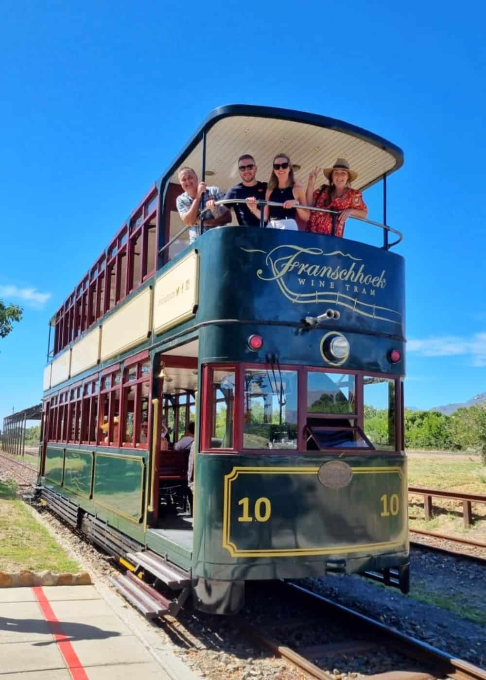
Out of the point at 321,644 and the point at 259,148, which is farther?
the point at 259,148

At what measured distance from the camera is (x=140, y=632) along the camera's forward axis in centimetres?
559

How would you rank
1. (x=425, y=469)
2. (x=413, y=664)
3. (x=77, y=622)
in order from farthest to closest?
1. (x=425, y=469)
2. (x=77, y=622)
3. (x=413, y=664)

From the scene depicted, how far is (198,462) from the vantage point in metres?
5.41

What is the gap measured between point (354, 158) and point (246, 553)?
4252 millimetres

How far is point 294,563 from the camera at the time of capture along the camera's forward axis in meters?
5.18

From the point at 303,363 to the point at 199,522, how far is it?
1577mm

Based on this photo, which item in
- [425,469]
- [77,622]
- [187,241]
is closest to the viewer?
[77,622]

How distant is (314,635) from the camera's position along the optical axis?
5.57m

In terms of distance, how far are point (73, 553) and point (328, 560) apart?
17.7ft

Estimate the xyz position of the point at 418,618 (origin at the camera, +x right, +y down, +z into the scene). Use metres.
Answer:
(1.70, 2.70, 6.27)

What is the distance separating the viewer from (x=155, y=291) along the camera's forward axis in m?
7.26

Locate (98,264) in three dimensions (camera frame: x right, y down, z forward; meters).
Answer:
(-2.43, -1.27, 10.85)

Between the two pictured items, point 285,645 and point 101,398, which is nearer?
point 285,645

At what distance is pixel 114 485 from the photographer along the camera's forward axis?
8266mm

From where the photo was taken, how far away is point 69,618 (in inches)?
235

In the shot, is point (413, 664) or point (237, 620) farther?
point (237, 620)

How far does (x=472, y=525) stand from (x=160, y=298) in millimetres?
7781

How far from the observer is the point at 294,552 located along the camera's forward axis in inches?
204

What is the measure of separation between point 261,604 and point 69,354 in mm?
7797

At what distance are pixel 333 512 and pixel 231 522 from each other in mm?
886

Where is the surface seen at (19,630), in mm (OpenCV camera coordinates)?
(-1915, 2494, 5547)

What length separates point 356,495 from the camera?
5.53 m
